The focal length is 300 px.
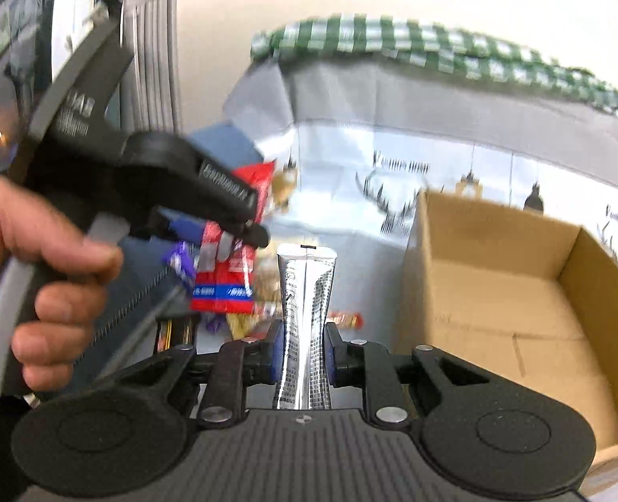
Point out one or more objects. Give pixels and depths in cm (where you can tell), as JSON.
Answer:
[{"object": "foil stick packet", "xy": [305, 309]}, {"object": "small candy", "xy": [345, 319], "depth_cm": 33.9}]

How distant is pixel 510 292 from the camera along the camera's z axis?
1.137ft

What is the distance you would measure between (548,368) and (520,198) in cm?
42.9

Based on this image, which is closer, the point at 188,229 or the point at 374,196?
the point at 188,229

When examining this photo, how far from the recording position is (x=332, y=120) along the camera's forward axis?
597 mm

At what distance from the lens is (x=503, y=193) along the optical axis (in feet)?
1.767

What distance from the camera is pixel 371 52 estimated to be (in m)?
0.529

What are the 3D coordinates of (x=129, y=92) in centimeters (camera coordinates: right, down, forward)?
(-49.6, -44.5, 62.7)

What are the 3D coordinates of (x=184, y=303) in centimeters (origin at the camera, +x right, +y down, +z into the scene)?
(-16.5, 6.9, 36.4)

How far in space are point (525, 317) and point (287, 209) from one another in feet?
1.507

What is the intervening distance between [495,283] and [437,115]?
38.1 centimetres

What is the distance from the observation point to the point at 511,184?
0.528 meters

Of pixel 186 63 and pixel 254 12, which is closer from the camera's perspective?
pixel 254 12

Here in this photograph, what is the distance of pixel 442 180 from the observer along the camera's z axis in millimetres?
582

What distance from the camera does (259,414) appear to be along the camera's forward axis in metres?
0.056

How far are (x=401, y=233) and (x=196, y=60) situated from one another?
2.874 feet

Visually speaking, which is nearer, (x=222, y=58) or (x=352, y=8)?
(x=352, y=8)

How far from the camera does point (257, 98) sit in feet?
1.952
